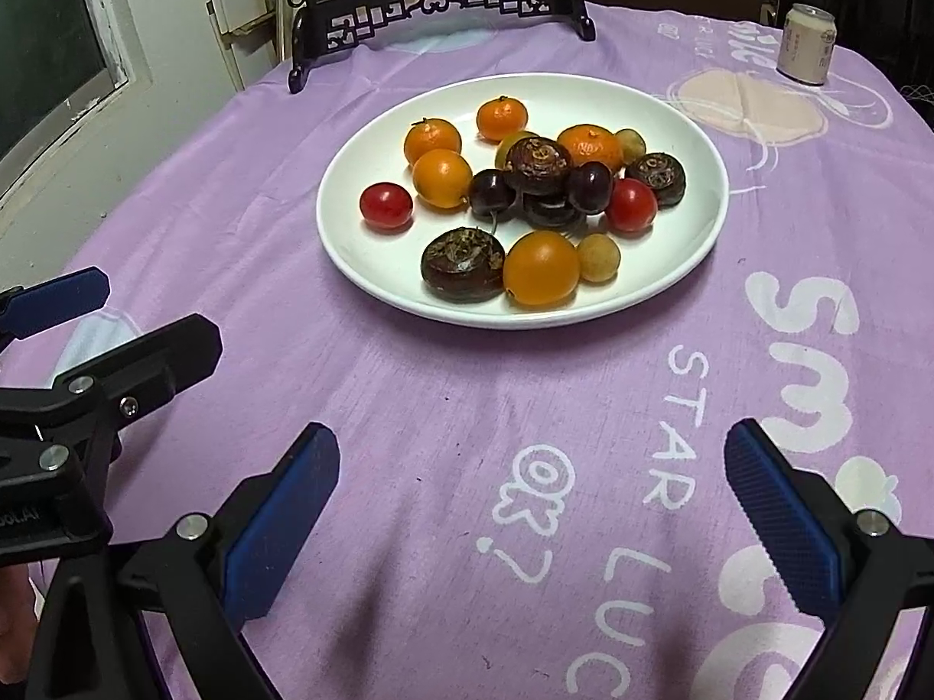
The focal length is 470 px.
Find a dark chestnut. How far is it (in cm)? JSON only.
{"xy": [539, 164], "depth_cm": 25.3}
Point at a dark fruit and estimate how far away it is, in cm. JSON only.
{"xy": [463, 264], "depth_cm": 22.9}
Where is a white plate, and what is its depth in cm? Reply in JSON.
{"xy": [382, 264], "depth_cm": 25.6}
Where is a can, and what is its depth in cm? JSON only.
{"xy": [807, 46], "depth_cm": 41.7}
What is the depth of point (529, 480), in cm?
18.7
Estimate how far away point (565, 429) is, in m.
0.202
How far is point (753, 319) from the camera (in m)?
0.235
